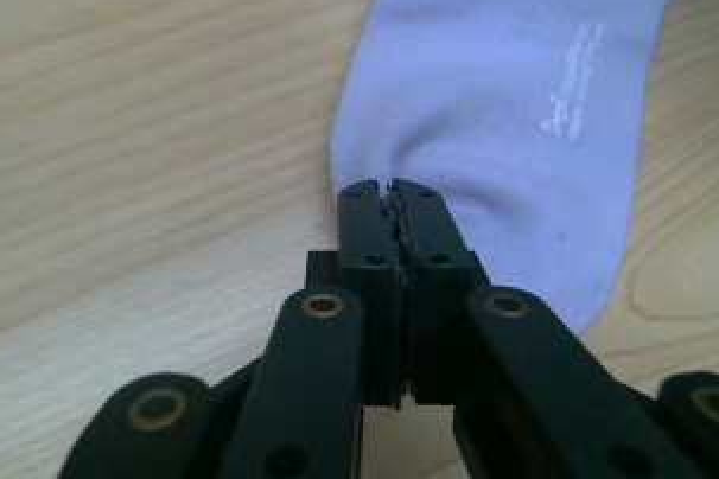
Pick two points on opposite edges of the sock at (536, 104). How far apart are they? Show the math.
Real span ~ 7.7 cm
Endpoints: (353, 68), (639, 125)
Span in pixels = sqrt((639 - 353)**2 + (125 - 68)**2) = 292 px
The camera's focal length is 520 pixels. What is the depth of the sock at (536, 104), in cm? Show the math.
Depth = focal length * real span / span in pixels = 520 * 7.7 / 292 = 13.7 cm
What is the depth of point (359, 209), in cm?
9.4
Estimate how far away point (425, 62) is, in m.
0.133
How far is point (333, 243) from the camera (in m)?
0.125
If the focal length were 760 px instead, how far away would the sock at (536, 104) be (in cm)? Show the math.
Depth = focal length * real span / span in pixels = 760 * 7.7 / 292 = 20.0 cm
